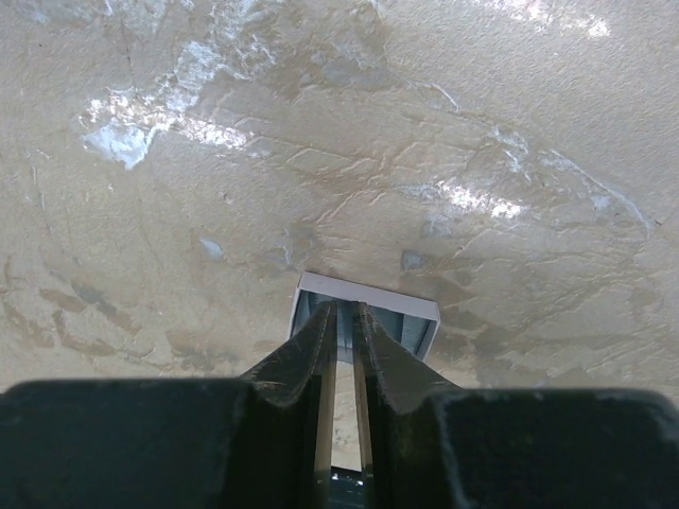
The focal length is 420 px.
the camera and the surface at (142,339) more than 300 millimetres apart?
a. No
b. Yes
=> a
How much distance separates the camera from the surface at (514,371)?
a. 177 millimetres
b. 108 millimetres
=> a
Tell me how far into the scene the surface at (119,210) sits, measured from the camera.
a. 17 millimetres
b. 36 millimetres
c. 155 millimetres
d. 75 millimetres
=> c
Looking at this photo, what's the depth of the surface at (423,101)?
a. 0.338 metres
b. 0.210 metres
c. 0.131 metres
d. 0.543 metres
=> c
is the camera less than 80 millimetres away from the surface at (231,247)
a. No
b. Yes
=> a
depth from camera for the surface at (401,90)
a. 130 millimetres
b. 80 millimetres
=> a
